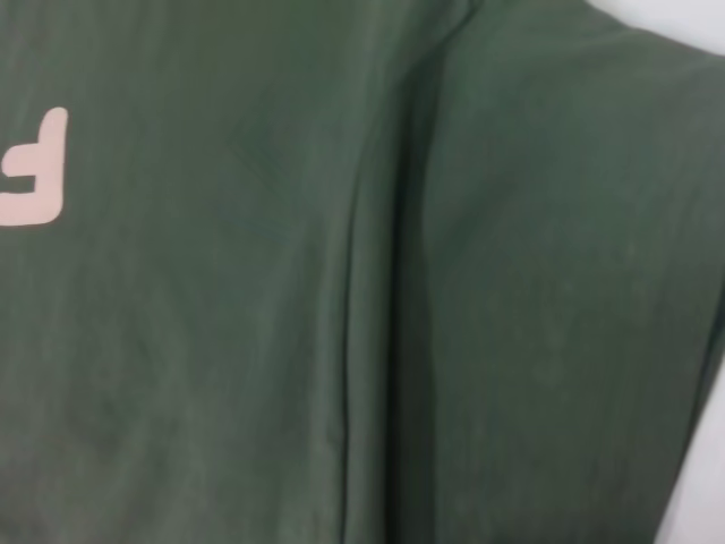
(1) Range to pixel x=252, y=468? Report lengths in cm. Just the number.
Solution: 22.5
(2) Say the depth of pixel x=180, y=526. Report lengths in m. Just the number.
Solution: 0.231
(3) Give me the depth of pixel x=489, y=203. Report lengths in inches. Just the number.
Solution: 8.4
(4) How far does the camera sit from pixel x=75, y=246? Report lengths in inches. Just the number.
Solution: 10.4
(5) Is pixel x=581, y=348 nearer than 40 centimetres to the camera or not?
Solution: yes
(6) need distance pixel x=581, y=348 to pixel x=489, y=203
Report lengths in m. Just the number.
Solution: 0.052
